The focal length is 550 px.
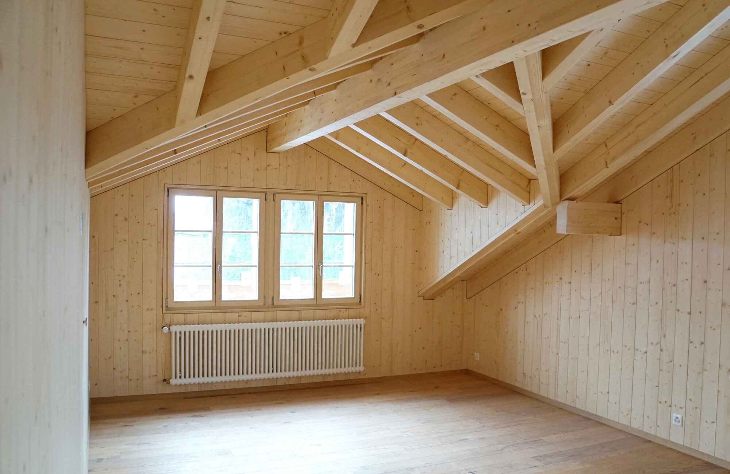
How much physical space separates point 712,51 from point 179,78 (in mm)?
3108

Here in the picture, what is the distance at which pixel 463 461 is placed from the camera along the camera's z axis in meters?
4.26

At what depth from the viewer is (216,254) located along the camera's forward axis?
5.95 metres

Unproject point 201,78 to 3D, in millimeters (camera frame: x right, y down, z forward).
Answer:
(-757, -733, 2539)

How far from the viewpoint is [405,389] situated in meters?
6.35

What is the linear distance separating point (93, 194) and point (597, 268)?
4.99m

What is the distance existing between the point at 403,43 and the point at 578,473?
3.30 meters

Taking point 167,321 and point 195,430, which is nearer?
point 195,430

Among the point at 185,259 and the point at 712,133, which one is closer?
the point at 712,133

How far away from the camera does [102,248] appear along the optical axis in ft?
18.1

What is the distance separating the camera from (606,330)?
520 centimetres

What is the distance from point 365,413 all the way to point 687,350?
2918 mm

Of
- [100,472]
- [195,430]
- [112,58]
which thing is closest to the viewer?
[112,58]

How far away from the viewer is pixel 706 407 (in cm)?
432

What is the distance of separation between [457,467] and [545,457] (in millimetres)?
763

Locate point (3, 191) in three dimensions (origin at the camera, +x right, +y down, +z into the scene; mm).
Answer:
(-428, -53, 648)

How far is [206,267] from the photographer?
5949mm

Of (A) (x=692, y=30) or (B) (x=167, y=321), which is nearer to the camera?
(A) (x=692, y=30)

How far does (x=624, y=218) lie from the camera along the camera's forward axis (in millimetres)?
5023

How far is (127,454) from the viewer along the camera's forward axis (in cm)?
427

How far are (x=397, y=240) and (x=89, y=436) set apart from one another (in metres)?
3.88

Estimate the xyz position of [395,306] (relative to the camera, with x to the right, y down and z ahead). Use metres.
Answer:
(0.38, 0.87, 6.84)

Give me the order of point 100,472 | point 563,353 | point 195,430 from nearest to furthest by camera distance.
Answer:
point 100,472, point 195,430, point 563,353
